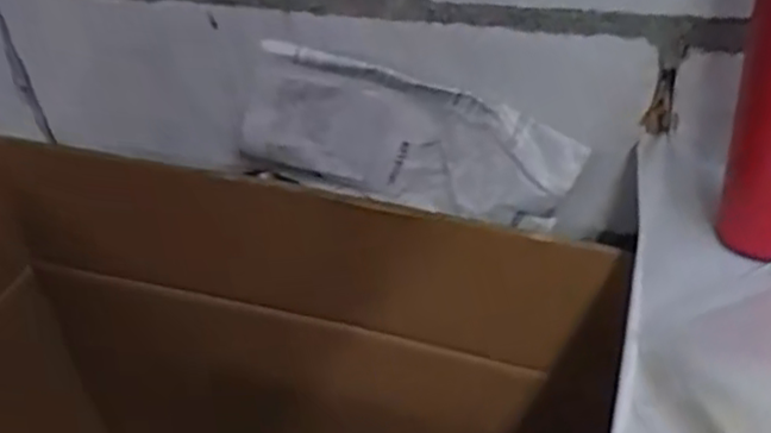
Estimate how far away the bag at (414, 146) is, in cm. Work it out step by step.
Endpoints: (250, 98), (575, 182)
Physical size ≈ 26.8 cm
Size in pixels = sqrt((575 - 250)^2 + (182 - 98)^2) = 336 px
Focal length ≈ 820 px
Depth = focal length * physical size / size in pixels = 820 * 26.8 / 336 = 65.4 cm
